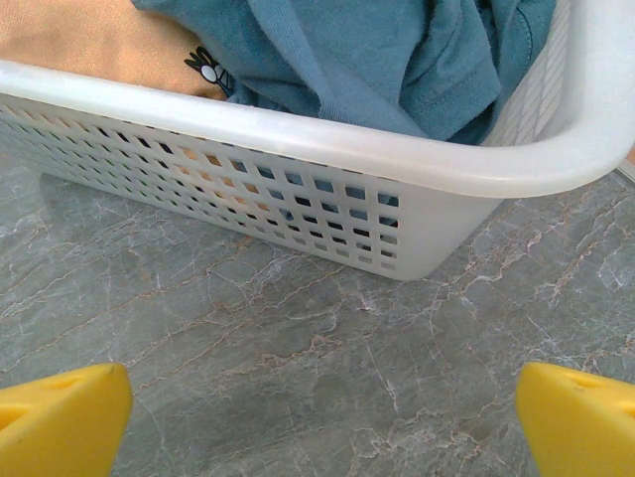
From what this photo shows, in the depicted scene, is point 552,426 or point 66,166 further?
point 66,166

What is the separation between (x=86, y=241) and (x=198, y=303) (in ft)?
0.278

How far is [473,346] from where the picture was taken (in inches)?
6.50

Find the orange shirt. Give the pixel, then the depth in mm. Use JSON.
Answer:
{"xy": [90, 41], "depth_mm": 137}

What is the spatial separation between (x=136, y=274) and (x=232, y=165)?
10.3 centimetres

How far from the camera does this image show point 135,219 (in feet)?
0.741

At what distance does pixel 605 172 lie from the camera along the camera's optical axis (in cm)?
8.6

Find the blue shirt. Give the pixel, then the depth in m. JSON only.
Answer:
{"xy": [377, 60], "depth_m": 0.134}

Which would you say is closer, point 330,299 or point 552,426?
point 552,426

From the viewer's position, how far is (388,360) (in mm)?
164

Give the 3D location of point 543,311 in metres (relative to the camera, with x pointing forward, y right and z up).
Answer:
(0.173, 0.100, -0.034)

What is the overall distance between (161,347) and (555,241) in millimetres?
199

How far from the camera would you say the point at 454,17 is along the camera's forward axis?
139 mm

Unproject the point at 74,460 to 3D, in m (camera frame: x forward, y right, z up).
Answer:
(0.075, -0.048, -0.044)

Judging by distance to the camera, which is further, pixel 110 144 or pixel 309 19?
pixel 110 144

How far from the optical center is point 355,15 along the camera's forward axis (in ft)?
0.429

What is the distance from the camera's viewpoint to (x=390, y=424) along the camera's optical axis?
0.147 m

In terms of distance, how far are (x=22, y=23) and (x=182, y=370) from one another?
0.142 metres

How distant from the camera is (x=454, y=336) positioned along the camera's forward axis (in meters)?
0.169
